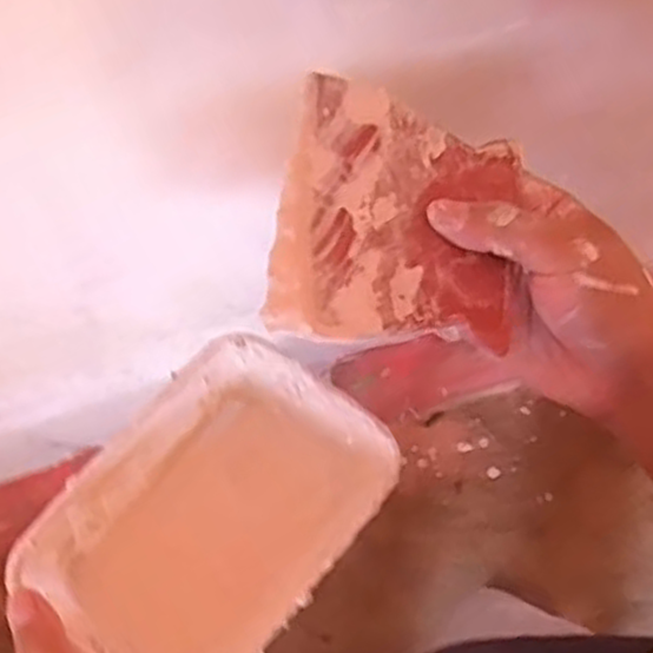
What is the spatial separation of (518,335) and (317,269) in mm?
105

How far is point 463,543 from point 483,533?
0.040 meters

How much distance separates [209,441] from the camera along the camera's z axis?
487 mm

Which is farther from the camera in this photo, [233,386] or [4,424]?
[4,424]

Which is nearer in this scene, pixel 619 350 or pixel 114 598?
pixel 619 350

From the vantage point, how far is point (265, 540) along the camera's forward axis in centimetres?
47.3

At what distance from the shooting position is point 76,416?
3.218 feet

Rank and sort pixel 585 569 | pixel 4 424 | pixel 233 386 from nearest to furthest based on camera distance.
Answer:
pixel 233 386 < pixel 4 424 < pixel 585 569

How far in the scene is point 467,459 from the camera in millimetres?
1568

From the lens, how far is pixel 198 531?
0.473 meters

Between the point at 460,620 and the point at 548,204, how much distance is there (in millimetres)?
544

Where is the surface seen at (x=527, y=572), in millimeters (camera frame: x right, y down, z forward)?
(352, 431, 1523)

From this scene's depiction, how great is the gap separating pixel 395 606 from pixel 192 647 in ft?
3.714

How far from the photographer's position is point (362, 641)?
58.78 inches

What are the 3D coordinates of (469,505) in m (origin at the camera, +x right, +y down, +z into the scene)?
(0.255, 0.319, 1.553)

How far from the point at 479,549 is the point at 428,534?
0.093 metres

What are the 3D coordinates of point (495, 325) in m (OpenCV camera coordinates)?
(0.074, 0.000, 0.380)

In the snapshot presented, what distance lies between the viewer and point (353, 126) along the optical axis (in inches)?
15.56

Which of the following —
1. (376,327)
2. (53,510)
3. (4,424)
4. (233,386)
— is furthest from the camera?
(4,424)

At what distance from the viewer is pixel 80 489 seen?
0.437 m

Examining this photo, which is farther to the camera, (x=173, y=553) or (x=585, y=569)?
(x=585, y=569)

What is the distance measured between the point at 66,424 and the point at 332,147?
2.286 feet

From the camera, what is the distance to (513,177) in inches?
15.92
